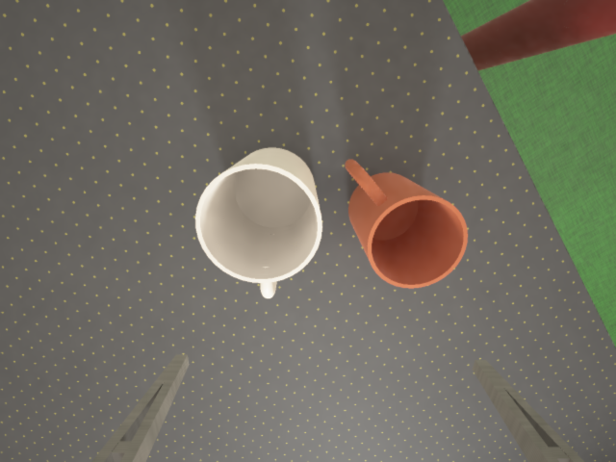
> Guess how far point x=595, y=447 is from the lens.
I'd say 46 cm.
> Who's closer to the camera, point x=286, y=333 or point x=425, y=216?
Closer: point x=425, y=216
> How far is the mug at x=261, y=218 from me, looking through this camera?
I'd say 32 cm.
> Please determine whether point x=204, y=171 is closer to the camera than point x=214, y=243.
no
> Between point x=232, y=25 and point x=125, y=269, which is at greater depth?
Point x=125, y=269, by depth.
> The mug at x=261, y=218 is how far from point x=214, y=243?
Best guess: 10 cm.
